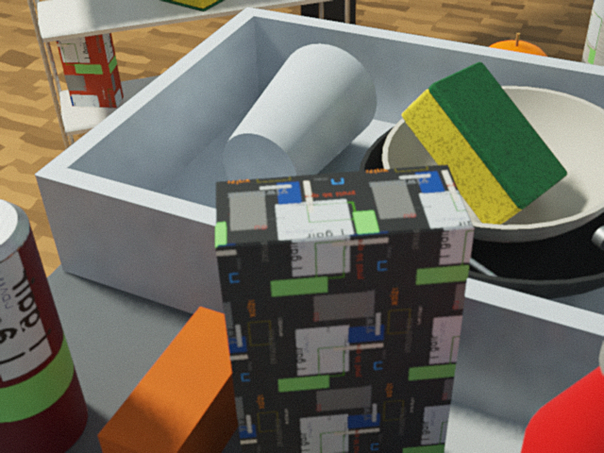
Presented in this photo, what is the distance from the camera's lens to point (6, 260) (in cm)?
32.0

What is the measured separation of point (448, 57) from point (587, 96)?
0.332 feet

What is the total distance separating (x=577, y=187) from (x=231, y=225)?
0.31 m

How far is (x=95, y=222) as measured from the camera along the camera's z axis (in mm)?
464

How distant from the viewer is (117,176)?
517 millimetres

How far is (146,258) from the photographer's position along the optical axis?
462 mm

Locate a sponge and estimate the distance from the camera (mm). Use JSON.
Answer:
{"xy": [484, 143], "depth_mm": 457}

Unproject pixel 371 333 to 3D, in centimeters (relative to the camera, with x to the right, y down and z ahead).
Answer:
(2.6, 4.0, 29.3)

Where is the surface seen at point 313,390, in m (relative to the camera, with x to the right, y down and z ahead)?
(0.005, 0.064, 0.310)

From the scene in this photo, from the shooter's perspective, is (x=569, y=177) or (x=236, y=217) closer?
(x=236, y=217)

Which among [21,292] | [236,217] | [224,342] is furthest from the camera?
[224,342]

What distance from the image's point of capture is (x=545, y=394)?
15.18 inches

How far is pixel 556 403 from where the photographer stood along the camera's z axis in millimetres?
238

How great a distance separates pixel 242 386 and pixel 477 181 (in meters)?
0.22

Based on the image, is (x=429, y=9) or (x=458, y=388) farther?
(x=429, y=9)

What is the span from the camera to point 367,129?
24.68 inches

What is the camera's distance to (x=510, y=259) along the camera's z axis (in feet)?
1.62

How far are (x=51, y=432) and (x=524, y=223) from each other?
0.985 ft
